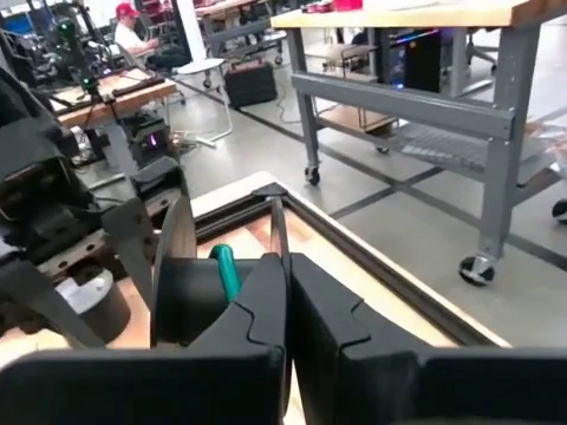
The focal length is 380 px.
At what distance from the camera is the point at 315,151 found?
7.838 ft

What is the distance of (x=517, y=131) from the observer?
1.199 metres

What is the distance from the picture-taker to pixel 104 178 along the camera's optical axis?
3.002 meters

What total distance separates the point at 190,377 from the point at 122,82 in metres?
2.575

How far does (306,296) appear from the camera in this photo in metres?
0.079

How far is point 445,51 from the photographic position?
334.3cm

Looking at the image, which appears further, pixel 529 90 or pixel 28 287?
pixel 529 90

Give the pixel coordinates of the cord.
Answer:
[225,272]

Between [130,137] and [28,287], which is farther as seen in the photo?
[130,137]

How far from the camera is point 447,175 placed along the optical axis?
2315mm

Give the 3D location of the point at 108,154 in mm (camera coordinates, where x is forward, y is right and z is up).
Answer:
(2237, -1077, 359)

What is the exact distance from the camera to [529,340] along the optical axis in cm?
133.0

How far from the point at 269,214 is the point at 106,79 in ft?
7.085

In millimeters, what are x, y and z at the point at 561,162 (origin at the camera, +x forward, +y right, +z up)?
(1390, 944, 172)

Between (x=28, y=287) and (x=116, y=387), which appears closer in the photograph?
(x=116, y=387)

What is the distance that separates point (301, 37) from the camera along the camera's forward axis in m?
2.023

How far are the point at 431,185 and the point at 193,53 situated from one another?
7.585ft

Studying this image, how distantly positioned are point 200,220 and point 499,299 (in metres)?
1.240
